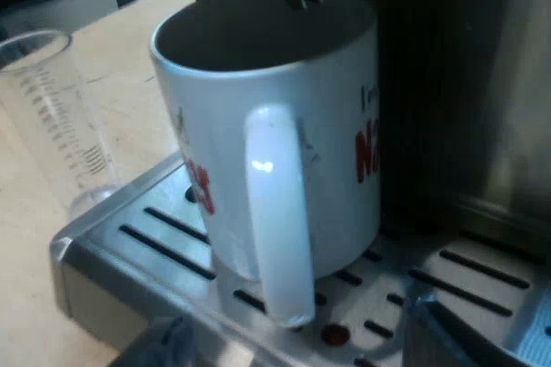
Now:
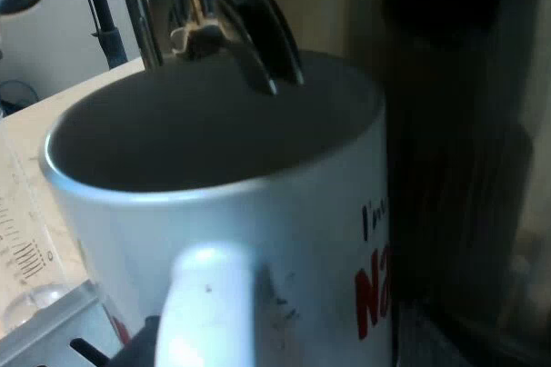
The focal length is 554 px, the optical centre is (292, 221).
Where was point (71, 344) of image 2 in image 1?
[145, 211]
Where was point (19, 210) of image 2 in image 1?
[82, 120]
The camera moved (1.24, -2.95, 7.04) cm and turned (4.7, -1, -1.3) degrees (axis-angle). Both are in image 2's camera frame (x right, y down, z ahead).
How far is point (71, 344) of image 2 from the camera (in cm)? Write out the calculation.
Match in image 1: (145, 211)
Lens distortion: small
Corrected for the turn = (145, 211) rotated by (-4.7, 1, 1.3) degrees = (155, 253)
Parallax in y = 253 - 344 = -91 px
Pixels from centre = 253 - 221 = 32 px
Depth = (focal length * move down - pixels from centre * move ahead) / parallax = (554 * (-2.95) - 32 * 7.04) / (-91) = (-1634.3 - 225.28) / (-91) = -1859.58 / (-91) = 20.4 cm
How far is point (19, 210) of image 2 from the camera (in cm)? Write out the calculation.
Match in image 1: (82, 120)
Lens distortion: small
Corrected for the turn = (82, 120) rotated by (-4.7, 1, 1.3) degrees = (97, 162)
Parallax in x = 97 - 19 = 78 px
Pixels from centre = 97 - 292 = -195 px
Depth = (focal length * move right - pixels from centre * move ahead) / parallax = (554 * 1.24 - (-195) * 7.04) / 78 = (686.96 - (-1372.8)) / 78 = 2059.76 / 78 = 26.4 cm
